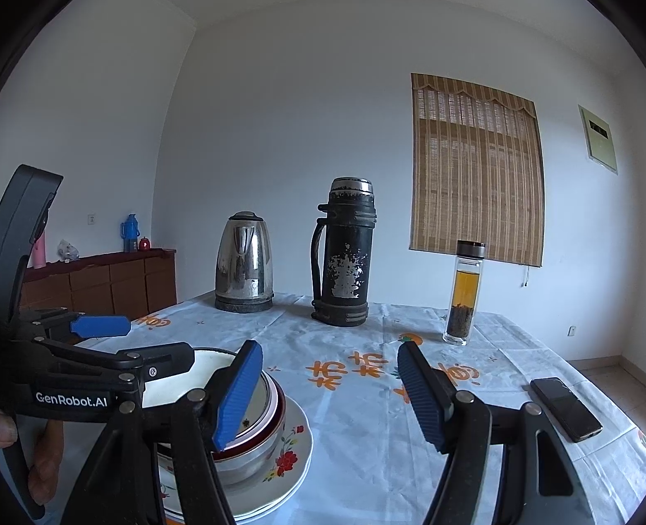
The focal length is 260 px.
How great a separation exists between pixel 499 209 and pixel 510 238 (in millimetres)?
245

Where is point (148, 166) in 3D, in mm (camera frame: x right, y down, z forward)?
(-1893, -1071, 2150)

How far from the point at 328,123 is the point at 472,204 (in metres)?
1.27

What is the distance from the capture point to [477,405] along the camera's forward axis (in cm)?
6.4

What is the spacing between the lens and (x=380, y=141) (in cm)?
172.5

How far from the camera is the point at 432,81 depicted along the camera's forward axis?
5.161 feet

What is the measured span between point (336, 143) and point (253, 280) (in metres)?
1.54

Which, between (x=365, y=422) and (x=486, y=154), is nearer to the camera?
(x=365, y=422)

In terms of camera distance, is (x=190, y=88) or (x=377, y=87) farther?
(x=190, y=88)

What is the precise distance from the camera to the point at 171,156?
7.169 ft

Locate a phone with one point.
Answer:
(565, 407)

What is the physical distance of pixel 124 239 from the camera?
197.0cm

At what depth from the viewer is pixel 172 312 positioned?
534mm

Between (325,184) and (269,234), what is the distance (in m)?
0.58

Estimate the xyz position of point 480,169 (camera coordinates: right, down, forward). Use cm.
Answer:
(120.8, -74.6, 160.2)

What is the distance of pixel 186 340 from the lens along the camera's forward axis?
41.1cm

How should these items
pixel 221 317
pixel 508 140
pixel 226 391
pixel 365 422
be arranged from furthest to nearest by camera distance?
pixel 508 140 > pixel 221 317 > pixel 365 422 > pixel 226 391

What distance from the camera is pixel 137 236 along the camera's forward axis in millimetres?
2034
